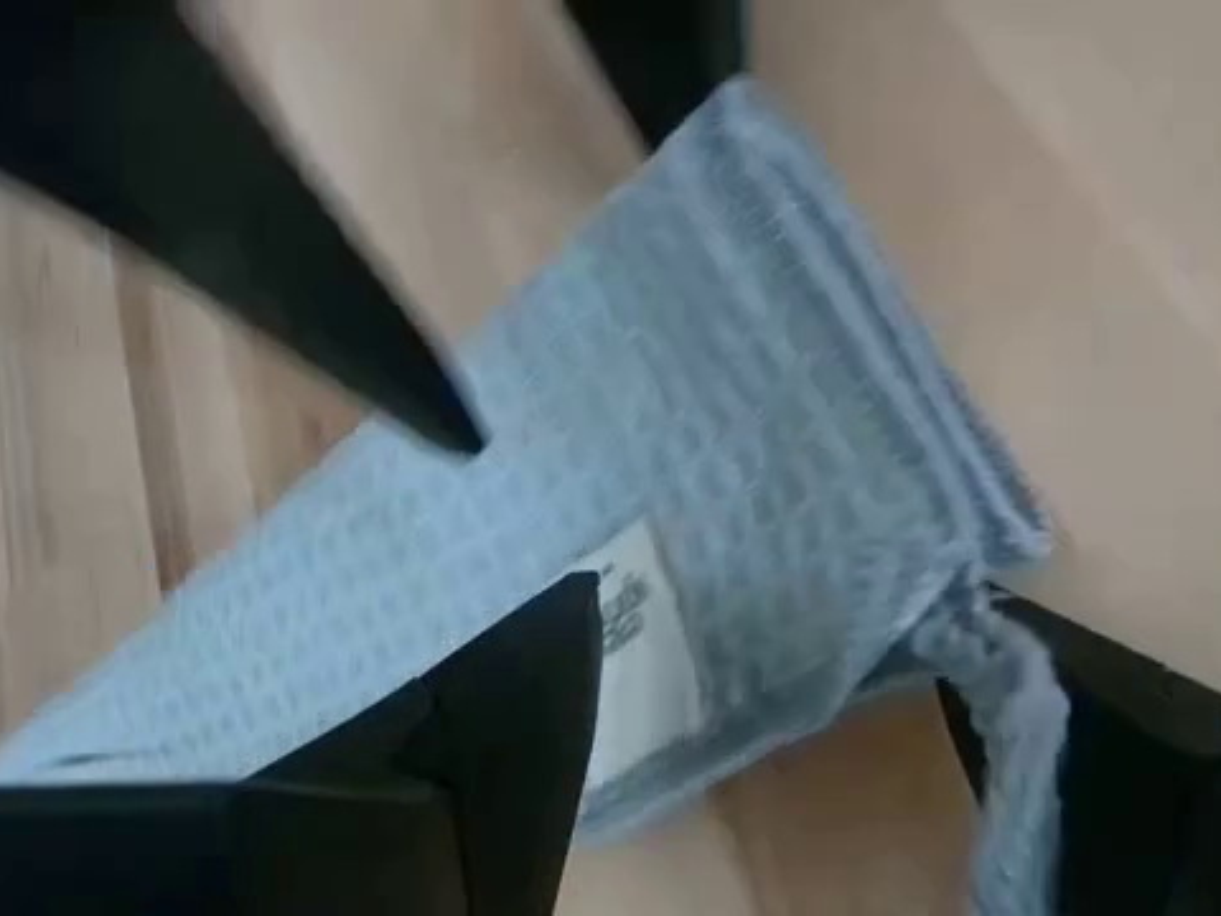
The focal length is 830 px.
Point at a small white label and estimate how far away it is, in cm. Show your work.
Position in the image: (647, 678)
Edge pixels: (621, 532), (646, 757)
Apparent size = √((646 − 621)² + (757 − 532)²) = 226 px
Actual size ≈ 3.5 cm
Depth = focal length × actual size / apparent size = 830 × 3.5 / 226 = 12.9 cm
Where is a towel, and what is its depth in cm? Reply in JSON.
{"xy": [744, 456], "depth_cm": 12.4}
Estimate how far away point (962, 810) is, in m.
0.109
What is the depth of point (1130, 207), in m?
0.110
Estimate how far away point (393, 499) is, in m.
0.161
